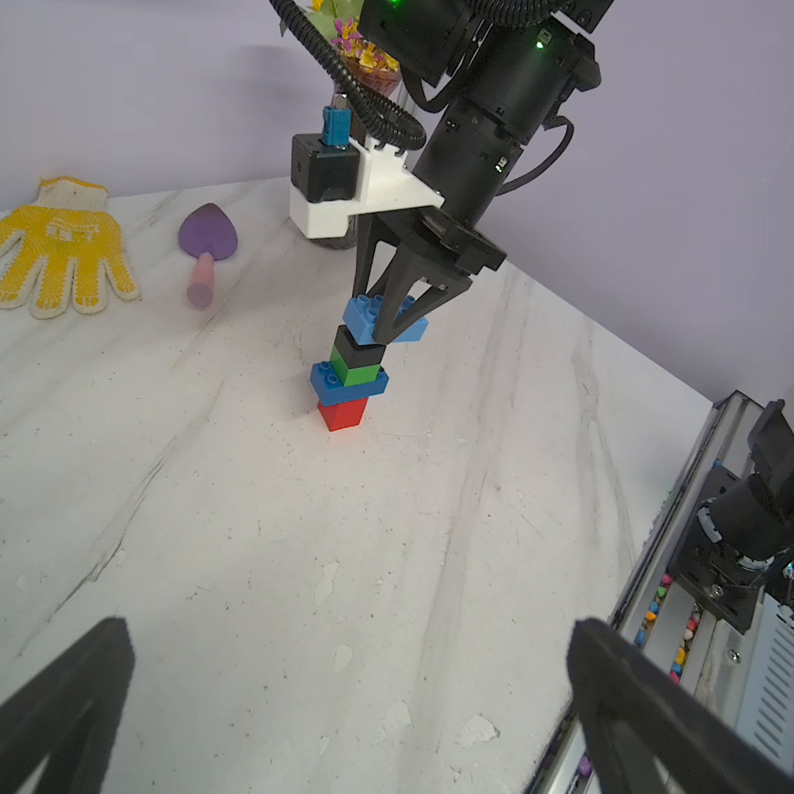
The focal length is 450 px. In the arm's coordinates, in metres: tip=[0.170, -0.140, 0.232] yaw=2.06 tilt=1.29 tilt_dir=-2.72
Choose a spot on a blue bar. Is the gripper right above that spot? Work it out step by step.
Blue bar: pixel (358, 309)
Where the gripper would land: (260, 793)
Error right in the picture ≈ 0.024 m
Error up in the picture ≈ 0.259 m
Picture right, in the arm's axes = (cos(yaw), sin(yaw)) = (cos(2.06), sin(2.06)) = (-0.470, 0.883)
Picture up, in the arm's axes = (-sin(yaw), cos(yaw)) = (-0.883, -0.470)
Move = error right × picture right + error up × picture up = 0.024 × (-0.470, 0.883) + 0.259 × (-0.883, -0.470) = (-0.240, -0.101) m
Target = tip + move = (0.170, -0.140) + (-0.240, -0.101) = (-0.070, -0.241) m
Distance to move = √((-0.240)² + (-0.101)²) = 0.260 m
Lined up (within 0.02 m)? 0.260 ≥ 0.02, so no
